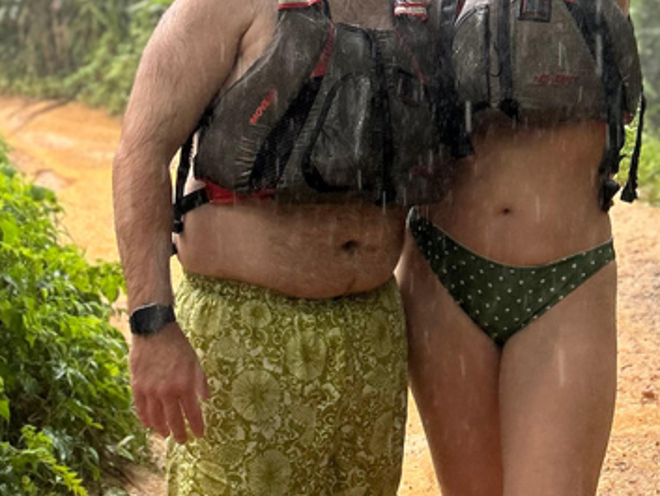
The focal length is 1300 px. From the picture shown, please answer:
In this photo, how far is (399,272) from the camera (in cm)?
303

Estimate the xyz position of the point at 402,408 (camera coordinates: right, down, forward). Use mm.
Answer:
(160, 351, 2828)

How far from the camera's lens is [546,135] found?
2.71 metres

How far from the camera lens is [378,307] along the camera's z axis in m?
2.76

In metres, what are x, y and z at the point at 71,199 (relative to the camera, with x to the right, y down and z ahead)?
(-1.85, -0.35, 9.40)

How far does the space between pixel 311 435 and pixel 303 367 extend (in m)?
0.14

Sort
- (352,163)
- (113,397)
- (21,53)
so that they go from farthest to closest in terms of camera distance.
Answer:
(21,53)
(113,397)
(352,163)

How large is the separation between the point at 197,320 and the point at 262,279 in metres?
0.17

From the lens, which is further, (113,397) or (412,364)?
(113,397)

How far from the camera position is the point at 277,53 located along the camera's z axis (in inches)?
99.7

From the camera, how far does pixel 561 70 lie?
8.62ft

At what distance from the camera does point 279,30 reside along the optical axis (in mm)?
2543

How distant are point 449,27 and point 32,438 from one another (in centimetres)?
204

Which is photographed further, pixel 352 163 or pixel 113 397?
pixel 113 397

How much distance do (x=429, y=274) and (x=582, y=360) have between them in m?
0.40

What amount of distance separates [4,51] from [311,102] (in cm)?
1214

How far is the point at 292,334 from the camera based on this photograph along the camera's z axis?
2657mm

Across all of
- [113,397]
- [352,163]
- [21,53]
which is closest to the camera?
[352,163]

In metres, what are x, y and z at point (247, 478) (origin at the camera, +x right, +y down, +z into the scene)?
(-0.17, 0.47, 2.64)

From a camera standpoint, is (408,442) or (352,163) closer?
(352,163)

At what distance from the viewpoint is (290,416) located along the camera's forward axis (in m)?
2.65

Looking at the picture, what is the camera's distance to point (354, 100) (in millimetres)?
2564

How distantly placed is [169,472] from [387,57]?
101 centimetres
